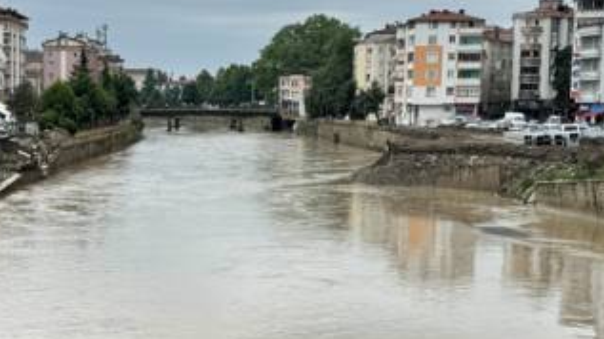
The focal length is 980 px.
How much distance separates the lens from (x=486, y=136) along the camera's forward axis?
78.4 metres

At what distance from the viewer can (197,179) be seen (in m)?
64.0

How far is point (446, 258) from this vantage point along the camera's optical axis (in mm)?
33806

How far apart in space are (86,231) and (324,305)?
50.1 ft

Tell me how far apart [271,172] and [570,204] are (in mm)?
26801

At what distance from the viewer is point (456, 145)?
63947 millimetres

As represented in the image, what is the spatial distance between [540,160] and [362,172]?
1192cm

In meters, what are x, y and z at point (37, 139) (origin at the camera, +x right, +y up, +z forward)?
(-21.05, 2.30, 76.18)

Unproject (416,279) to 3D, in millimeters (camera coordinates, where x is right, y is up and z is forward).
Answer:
(3291, -3173, 29433)

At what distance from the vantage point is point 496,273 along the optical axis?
31154 mm

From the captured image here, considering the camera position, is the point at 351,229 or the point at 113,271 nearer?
the point at 113,271

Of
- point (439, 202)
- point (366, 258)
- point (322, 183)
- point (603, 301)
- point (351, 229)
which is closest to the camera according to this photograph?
point (603, 301)

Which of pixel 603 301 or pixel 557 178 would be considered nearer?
pixel 603 301

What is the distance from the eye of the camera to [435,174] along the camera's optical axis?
61.5m

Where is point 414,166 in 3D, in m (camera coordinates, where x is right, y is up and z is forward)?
(6.91, 0.23, 62.12)

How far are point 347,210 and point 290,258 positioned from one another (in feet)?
51.1

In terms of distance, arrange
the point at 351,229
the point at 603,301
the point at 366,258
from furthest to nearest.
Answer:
the point at 351,229
the point at 366,258
the point at 603,301

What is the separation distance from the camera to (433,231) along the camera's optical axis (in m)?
41.1

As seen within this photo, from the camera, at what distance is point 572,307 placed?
2613 centimetres

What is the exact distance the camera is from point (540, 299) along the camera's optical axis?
2702cm

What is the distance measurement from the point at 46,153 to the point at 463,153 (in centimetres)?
2945

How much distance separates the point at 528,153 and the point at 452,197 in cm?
606
